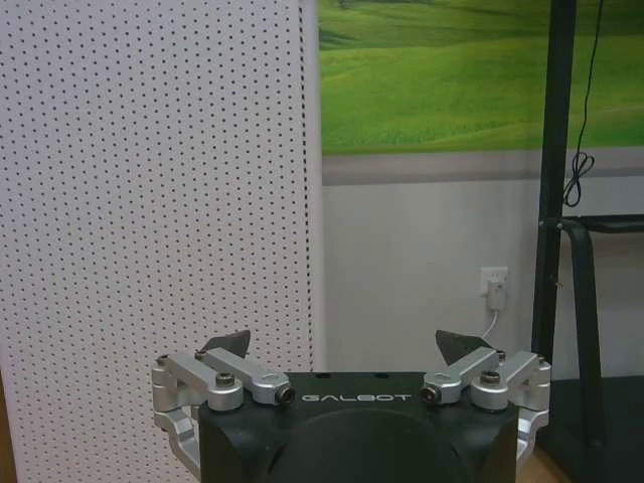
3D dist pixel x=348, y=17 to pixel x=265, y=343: 904 mm
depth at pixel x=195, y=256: 641 mm
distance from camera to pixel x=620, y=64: 1100 mm
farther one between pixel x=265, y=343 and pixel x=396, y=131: pixel x=396, y=131
